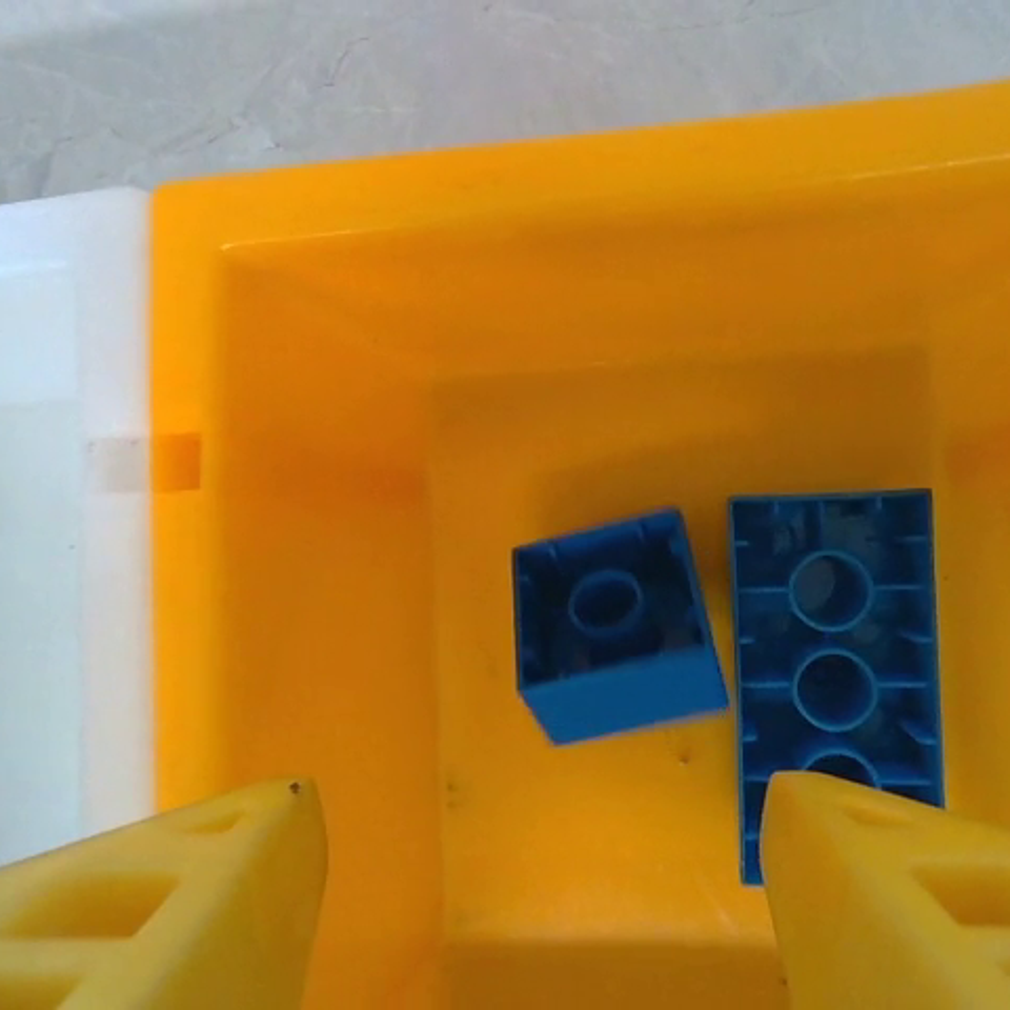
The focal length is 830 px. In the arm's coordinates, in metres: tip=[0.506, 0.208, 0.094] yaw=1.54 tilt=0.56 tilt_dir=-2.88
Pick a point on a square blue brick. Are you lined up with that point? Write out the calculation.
Square blue brick: pixel (615, 623)
Going straight down, the gripper lands at: (584, 748)
Offset right in the image ≈ 0.005 m
Offset up in the image ≈ 0.019 m
Image right, in the arm's axes = (cos(yaw), sin(yaw)) = (cos(1.54), sin(1.54)) = (0.031, 1.000)
Image up, in the arm's axes = (-sin(yaw), cos(yaw)) = (-1.000, 0.031)
Move = offset right * image right + offset up * image up = 0.005 * (0.031, 1.000) + 0.019 * (-1.000, 0.031) = (-0.019, 0.006) m
Goal = tip + move = (0.506, 0.208) + (-0.019, 0.006) = (0.487, 0.214) m
Distance to move = sqrt((-0.019)^2 + 0.006^2) = 0.01992 m
Lined up (within 0.02 m)? 0.01992 < 0.02, so yes
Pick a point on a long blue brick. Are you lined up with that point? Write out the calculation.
Long blue brick: pixel (836, 634)
Going straight down, the gripper lands at: (584, 748)
Offset right in the image ≈ 0.041 m
Offset up in the image ≈ 0.016 m
Image right, in the arm's axes = (cos(yaw), sin(yaw)) = (cos(1.54), sin(1.54)) = (0.031, 1.000)
Image up, in the arm's axes = (-sin(yaw), cos(yaw)) = (-1.000, 0.031)
Move = offset right * image right + offset up * image up = 0.041 * (0.031, 1.000) + 0.016 * (-1.000, 0.031) = (-0.015, 0.041) m
Goal = tip + move = (0.506, 0.208) + (-0.015, 0.041) = (0.491, 0.249) m
Distance to move = sqrt((-0.015)^2 + 0.041^2) = 0.044 m
Lined up (within 0.02 m)? 0.044 >= 0.02, so no
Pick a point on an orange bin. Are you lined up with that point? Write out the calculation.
Orange bin: pixel (329, 421)
Going straight down, the gripper lands at: (584, 748)
Offset right in the image ≈ -0.035 m
Offset up in the image ≈ 0.050 m
Image right, in the arm's axes = (cos(yaw), sin(yaw)) = (cos(1.54), sin(1.54)) = (0.031, 1.000)
Image up, in the arm's axes = (-sin(yaw), cos(yaw)) = (-1.000, 0.031)
Move = offset right * image right + offset up * image up = -0.035 * (0.031, 1.000) + 0.050 * (-1.000, 0.031) = (-0.051, -0.033) m
Goal = tip + move = (0.506, 0.208) + (-0.051, -0.033) = (0.455, 0.175) m
Distance to move = sqrt((-0.051)^2 + (-0.033)^2) = 0.061 m
Lined up (within 0.02 m)? 0.061 >= 0.02, so no
